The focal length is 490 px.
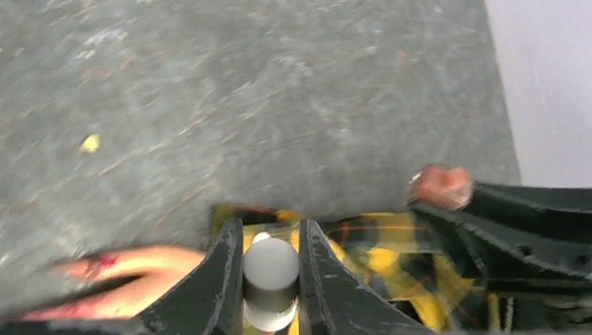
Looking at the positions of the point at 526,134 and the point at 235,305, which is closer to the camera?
the point at 235,305

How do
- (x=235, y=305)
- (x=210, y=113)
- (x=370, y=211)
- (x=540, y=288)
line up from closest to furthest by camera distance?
(x=235, y=305), (x=540, y=288), (x=210, y=113), (x=370, y=211)

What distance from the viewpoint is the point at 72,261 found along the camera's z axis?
0.33m

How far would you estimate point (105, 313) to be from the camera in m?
0.31

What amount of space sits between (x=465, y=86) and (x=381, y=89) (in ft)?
0.64

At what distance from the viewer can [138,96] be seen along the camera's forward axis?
369mm

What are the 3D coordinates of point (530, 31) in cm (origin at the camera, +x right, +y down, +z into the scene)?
(37.0, -21.6, 77.7)

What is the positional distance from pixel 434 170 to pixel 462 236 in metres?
0.05

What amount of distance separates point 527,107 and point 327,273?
0.80 m

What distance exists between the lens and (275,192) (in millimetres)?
450

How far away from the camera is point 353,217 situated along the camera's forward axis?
1.562 feet

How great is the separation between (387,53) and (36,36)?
1.281 ft

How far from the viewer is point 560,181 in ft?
2.58

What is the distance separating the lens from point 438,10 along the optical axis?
2.222ft

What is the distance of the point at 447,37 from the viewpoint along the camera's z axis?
68.6 cm

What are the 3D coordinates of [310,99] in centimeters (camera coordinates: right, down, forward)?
(1.4, -6.8, 49.2)

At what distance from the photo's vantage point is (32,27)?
32.2cm

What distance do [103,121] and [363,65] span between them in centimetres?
31.0

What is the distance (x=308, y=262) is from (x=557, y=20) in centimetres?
79.1

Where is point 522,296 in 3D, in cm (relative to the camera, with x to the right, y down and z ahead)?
(16.2, 9.2, 35.3)

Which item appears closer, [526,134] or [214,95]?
[214,95]

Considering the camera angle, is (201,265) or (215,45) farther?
(215,45)

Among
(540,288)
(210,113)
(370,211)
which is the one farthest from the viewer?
(370,211)
